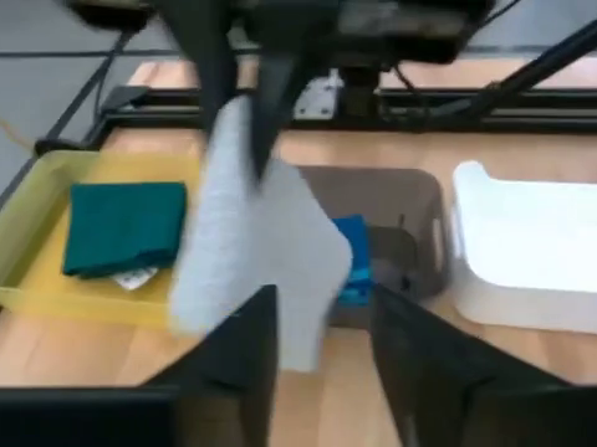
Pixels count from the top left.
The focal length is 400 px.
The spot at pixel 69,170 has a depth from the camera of 49 cm.
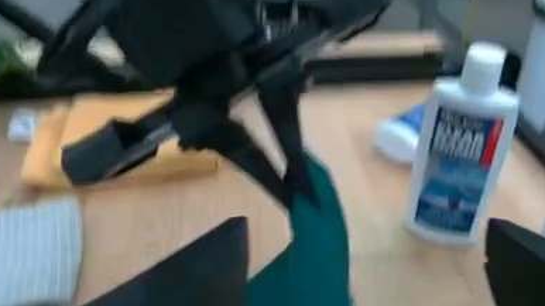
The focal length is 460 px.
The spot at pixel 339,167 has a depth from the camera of 50 cm.
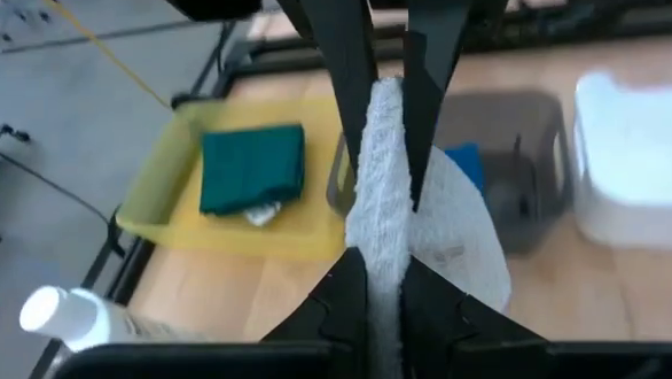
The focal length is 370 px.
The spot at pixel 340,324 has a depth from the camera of 6 cm.
